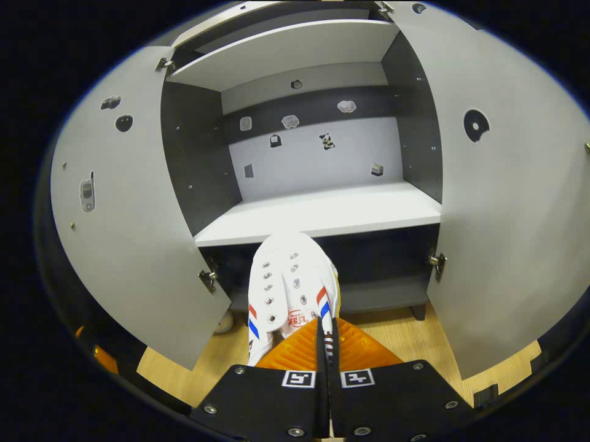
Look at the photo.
Please verify whether the lens is less than 30 cm from the white shoe. Answer: Yep.
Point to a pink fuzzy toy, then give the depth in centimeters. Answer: The camera can't see the pink fuzzy toy from here.
Is the camera closer to the surface at (x=444, y=196) than to the surface at (x=334, y=140)? Answer: Yep.
